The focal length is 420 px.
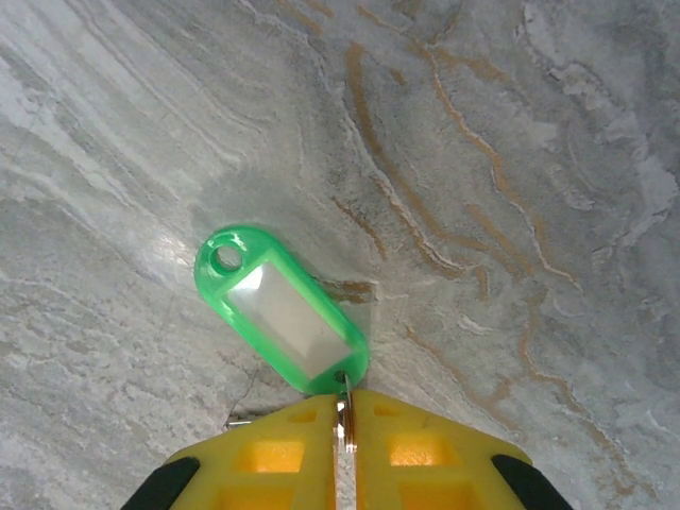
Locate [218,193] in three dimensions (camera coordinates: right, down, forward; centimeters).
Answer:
(-2.6, -1.3, 8.8)

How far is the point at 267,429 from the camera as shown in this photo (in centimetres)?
7.3

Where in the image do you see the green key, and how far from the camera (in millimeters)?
(282,310), 97 millimeters

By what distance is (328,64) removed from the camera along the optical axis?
0.260 feet

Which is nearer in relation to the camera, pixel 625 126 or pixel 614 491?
pixel 625 126

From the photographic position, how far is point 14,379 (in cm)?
10.3

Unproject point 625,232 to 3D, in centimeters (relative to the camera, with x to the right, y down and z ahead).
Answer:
(6.2, -0.5, 9.0)

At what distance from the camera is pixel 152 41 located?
0.08 meters

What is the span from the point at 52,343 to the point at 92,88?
0.202ft

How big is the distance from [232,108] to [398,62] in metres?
0.03

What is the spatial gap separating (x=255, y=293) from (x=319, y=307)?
15 mm

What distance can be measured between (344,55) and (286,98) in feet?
0.04

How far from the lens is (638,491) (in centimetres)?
11.5

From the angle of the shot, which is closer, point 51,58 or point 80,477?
point 51,58

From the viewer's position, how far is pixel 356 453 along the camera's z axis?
0.07 meters

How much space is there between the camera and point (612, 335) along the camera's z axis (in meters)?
0.10

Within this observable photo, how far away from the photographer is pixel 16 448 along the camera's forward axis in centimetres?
11.1
